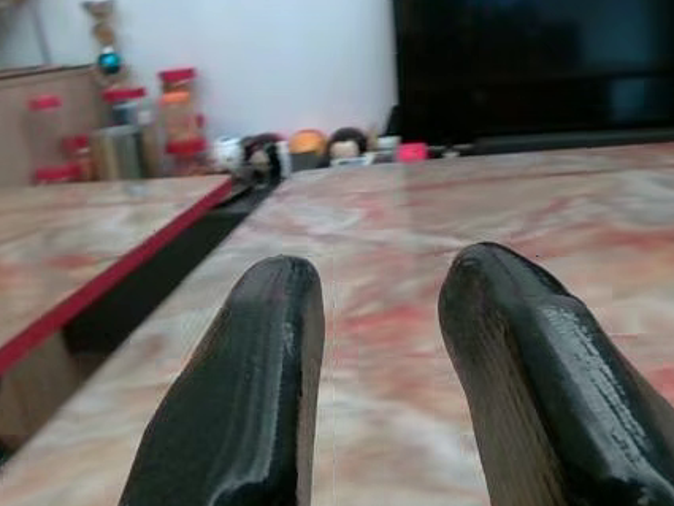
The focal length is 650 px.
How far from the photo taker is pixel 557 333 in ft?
0.232

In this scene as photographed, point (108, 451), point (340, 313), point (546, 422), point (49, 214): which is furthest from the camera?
point (49, 214)

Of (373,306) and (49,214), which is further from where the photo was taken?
(49,214)

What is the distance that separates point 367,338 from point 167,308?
0.168 metres

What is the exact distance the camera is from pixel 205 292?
51.9 centimetres

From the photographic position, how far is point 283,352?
0.071 meters

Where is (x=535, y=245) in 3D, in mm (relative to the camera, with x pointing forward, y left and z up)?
(569, -176, 7)

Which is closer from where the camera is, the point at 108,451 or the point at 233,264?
the point at 108,451

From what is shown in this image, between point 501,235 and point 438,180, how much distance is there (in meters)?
0.272

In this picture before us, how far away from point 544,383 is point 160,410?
4.0 centimetres

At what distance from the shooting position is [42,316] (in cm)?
50.2

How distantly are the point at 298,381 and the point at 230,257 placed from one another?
1.792 feet

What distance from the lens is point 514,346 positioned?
0.073 m

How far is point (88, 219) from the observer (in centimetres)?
80.5

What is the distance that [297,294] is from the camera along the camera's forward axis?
85 mm

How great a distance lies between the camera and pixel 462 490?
26.9cm

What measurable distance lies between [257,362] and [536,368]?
0.030 m

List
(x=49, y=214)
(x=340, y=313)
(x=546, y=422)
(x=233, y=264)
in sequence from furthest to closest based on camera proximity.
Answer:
(x=49, y=214), (x=233, y=264), (x=340, y=313), (x=546, y=422)

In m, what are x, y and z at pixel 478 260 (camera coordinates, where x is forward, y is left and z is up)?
(0.094, -0.021, -0.001)

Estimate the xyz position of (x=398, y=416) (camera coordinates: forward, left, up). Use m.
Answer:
(0.325, -0.031, -0.082)

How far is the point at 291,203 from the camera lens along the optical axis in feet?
2.632

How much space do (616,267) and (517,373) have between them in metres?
0.468

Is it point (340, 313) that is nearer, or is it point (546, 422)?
point (546, 422)
